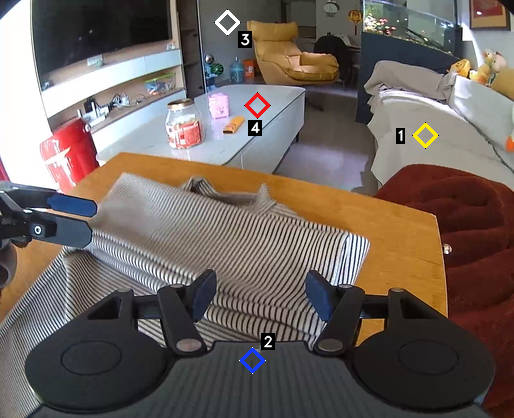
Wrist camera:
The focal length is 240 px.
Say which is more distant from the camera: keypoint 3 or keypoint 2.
Keypoint 3.
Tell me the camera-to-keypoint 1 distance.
About 26.7 in.
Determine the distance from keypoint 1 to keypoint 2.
About 36.5 in.
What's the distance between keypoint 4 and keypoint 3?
About 121.3 in.
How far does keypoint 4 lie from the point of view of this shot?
About 39.0 in.
